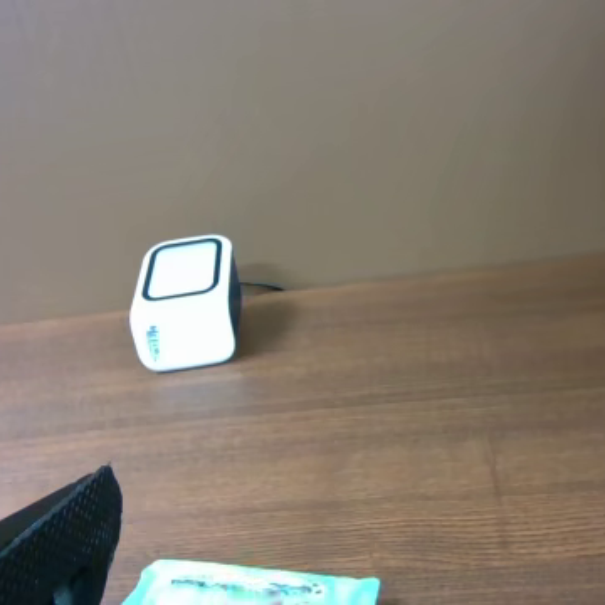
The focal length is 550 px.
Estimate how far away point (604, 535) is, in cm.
29.3
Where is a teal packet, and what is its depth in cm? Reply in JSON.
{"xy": [177, 580], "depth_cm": 26.9}
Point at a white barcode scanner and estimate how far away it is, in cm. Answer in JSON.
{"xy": [189, 293], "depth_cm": 49.5}
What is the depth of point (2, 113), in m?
0.544
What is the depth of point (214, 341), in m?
0.494
